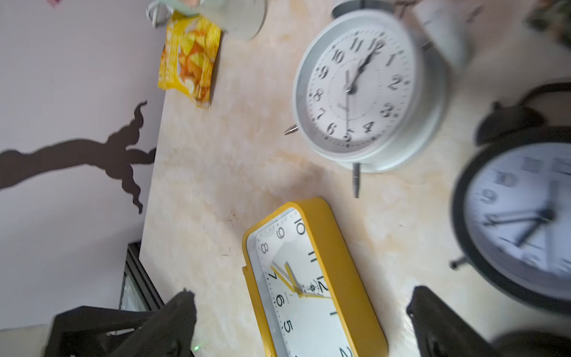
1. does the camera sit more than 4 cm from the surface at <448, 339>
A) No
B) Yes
B)
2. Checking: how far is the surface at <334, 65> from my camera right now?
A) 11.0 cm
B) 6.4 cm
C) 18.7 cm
C)
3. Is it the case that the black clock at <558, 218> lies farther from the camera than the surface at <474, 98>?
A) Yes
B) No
B)
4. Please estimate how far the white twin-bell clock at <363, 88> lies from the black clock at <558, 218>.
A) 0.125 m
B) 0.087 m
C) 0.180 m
A)
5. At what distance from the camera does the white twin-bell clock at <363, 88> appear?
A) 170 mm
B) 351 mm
A)
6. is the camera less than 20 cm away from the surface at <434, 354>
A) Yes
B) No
A)
